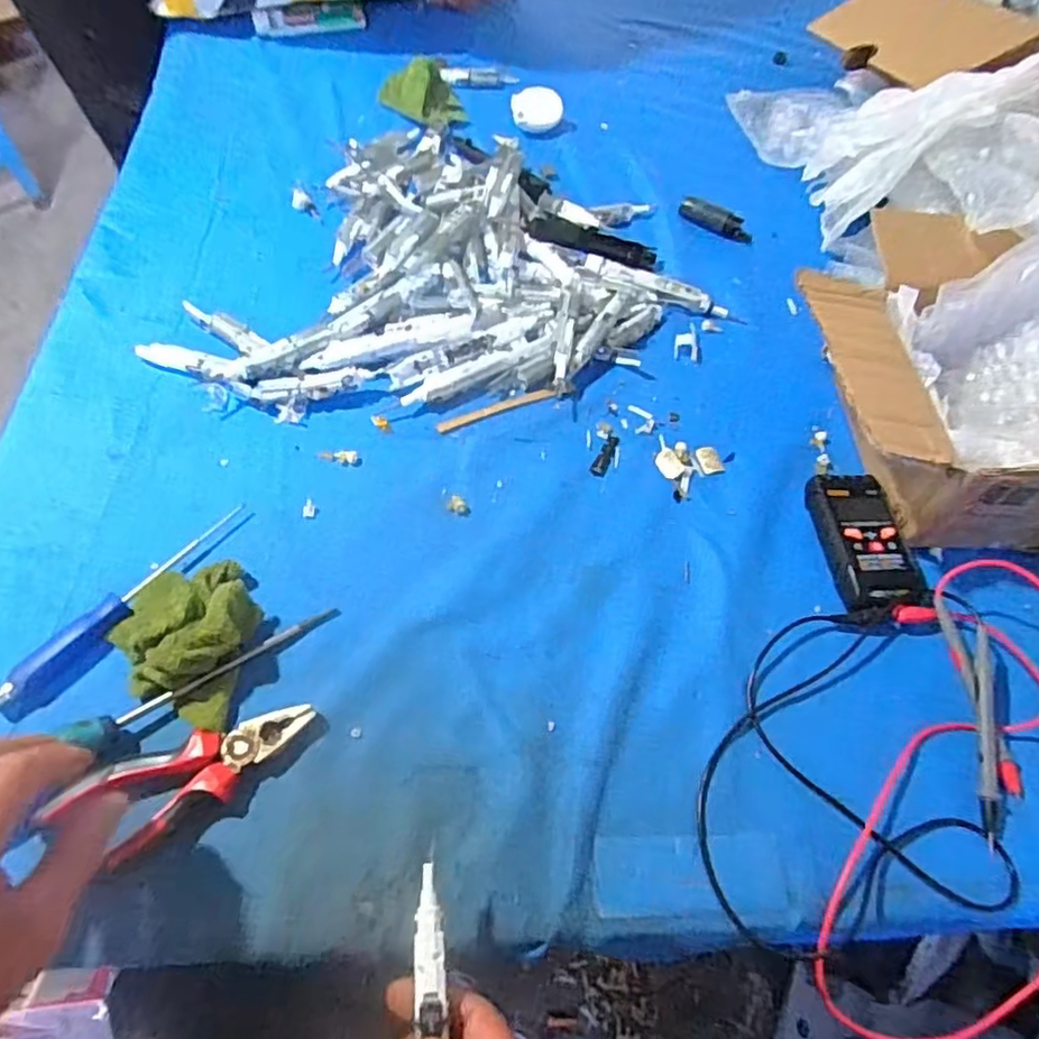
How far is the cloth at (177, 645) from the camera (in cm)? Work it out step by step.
Endpoints: (237, 563), (180, 716)
True span ~ 10.6 cm
Span in pixels = sqrt((237 - 180)**2 + (716 - 563)**2) = 163 px
Focal length ~ 700 px
Depth = focal length * true span / span in pixels = 700 * 10.6 / 163 = 45.5 cm
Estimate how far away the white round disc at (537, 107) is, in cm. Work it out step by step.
Endpoints: (510, 110), (564, 110)
True span ~ 6.4 cm
Span in pixels = 564 - 510 = 54 px
Depth = focal length * true span / span in pixels = 700 * 6.4 / 54 = 83.0 cm
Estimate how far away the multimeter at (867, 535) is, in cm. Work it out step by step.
Endpoints: (840, 475), (890, 610)
True span ~ 10.9 cm
Span in pixels = sqrt((890 - 840)**2 + (610 - 475)**2) = 144 px
Depth = focal length * true span / span in pixels = 700 * 10.9 / 144 = 53.0 cm
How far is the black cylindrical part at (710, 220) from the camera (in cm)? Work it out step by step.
Endpoints: (679, 205), (751, 237)
True span ~ 8.7 cm
Span in pixels = sqrt((751 - 679)**2 + (237 - 205)**2) = 79 px
Depth = focal length * true span / span in pixels = 700 * 8.7 / 79 = 77.1 cm
